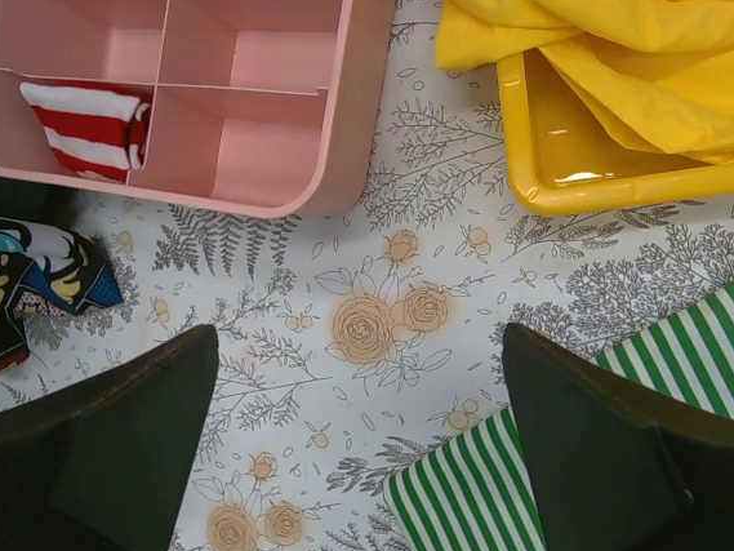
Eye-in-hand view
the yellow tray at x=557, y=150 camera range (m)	0.27
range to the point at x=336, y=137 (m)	0.24
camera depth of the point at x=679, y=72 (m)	0.24
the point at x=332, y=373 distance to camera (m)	0.32
